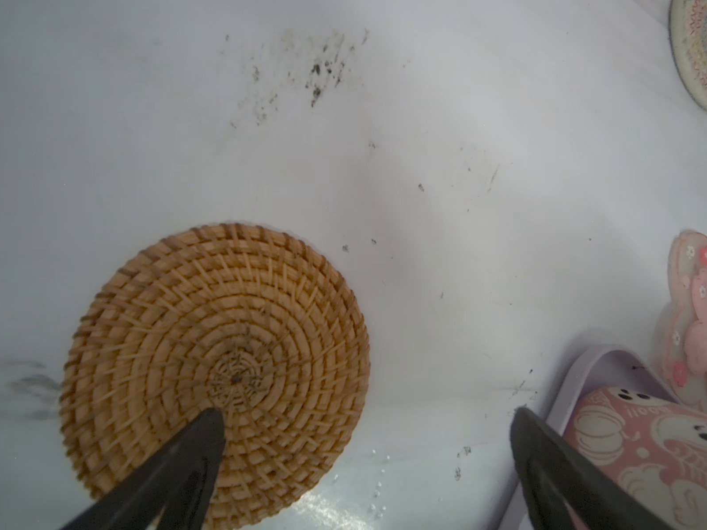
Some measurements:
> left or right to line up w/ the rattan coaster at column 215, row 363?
From what I can see, left.
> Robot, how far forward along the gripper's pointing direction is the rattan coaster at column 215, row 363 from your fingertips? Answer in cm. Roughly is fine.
2 cm from the fingertips.
